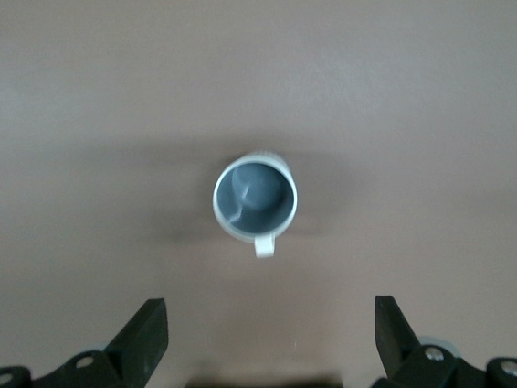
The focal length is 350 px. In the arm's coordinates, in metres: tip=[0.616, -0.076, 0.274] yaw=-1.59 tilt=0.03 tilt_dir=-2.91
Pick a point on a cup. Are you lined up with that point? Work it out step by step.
Cup: pixel (254, 193)
Going straight down, the gripper lands at: (281, 190)
Gap right in the picture: about -0.034 m
Gap up in the picture: about -0.004 m
Picture right, in the arm's axes = (cos(yaw), sin(yaw)) = (cos(-1.59), sin(-1.59)) = (-0.019, -1.000)
Picture up, in the arm's axes = (-sin(yaw), cos(yaw)) = (1.000, -0.019)
Move = gap right * picture right + gap up * picture up = -0.034 * (-0.019, -1.000) + (-0.004) * (1.000, -0.019) = (-0.003, 0.034) m
Target = tip + move = (0.616, -0.076) + (-0.003, 0.034) = (0.613, -0.042) m
Length of the move = sqrt((-0.003)^2 + 0.034^2) = 0.034 m
Lined up (within 0.02 m)? 0.034 >= 0.02, so no
